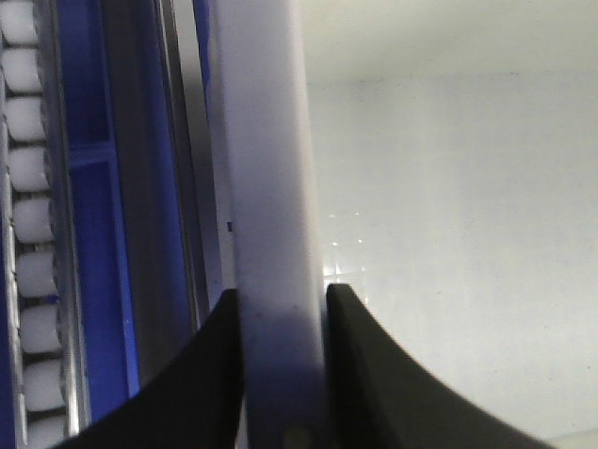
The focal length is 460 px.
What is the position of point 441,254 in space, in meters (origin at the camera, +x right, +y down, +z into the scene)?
(0.096, 0.020, 0.316)

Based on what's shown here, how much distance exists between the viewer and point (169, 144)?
0.301 metres

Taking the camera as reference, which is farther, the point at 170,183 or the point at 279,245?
the point at 170,183

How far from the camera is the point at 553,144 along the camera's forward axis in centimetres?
33.5

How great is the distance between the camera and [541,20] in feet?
0.828

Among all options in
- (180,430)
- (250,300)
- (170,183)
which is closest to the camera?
(180,430)

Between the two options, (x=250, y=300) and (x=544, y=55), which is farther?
(x=544, y=55)

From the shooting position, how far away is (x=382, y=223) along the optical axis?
0.310 meters

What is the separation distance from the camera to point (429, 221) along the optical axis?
0.317 m

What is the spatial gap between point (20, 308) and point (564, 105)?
1.284ft

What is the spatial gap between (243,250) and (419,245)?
0.241m

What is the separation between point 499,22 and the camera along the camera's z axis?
0.247 meters

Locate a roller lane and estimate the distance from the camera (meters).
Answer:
[30,225], 0.289 meters

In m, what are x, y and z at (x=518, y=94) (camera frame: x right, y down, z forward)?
(0.154, -0.092, 0.328)

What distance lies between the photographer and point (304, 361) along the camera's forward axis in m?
0.090

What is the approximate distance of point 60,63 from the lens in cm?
31.1

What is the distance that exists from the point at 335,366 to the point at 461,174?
251 mm

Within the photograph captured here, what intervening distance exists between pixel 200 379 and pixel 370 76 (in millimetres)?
259
